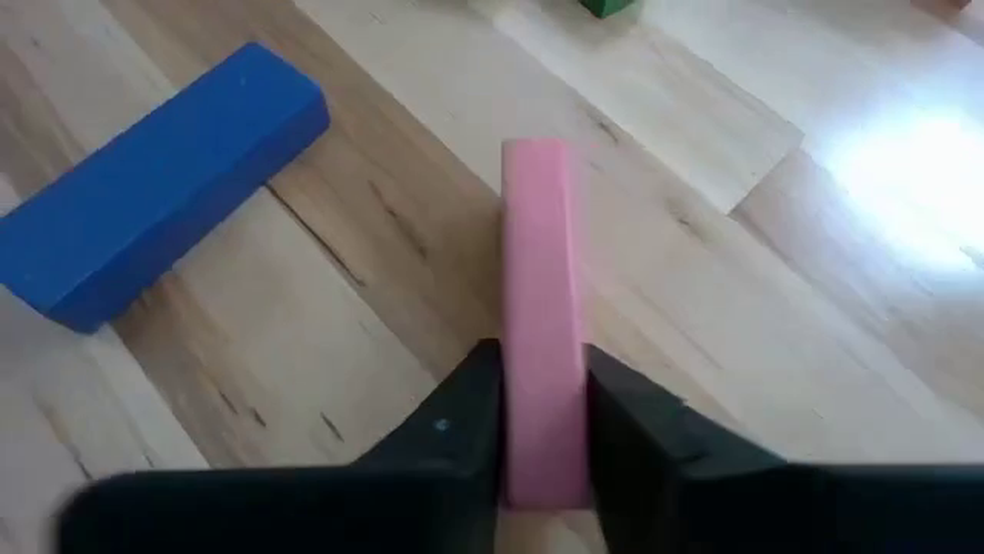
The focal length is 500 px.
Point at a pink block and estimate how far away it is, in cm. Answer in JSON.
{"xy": [545, 351], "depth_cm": 9.0}
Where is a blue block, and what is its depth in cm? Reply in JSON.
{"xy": [97, 236], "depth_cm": 9.5}
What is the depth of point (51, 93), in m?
0.121
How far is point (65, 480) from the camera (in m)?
0.090
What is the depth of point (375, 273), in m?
0.113
